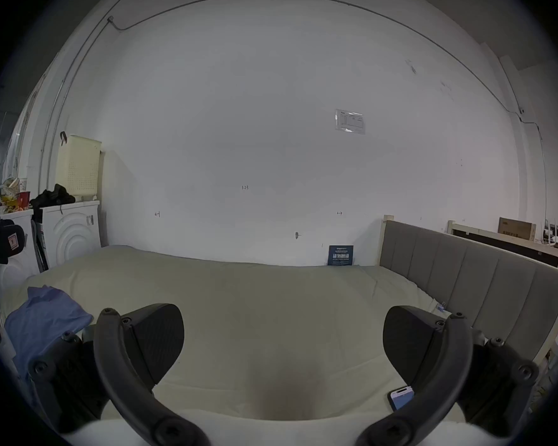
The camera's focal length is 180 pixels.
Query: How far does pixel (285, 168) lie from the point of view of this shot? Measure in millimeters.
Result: 1073 millimeters
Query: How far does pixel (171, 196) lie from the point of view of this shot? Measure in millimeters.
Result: 1077 millimeters
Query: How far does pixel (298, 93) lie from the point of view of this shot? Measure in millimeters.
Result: 992 millimeters
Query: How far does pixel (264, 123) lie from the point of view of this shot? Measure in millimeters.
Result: 1025 millimeters
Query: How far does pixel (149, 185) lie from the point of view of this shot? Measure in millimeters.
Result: 1061 millimeters
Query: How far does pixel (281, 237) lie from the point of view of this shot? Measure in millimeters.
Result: 1132 millimeters
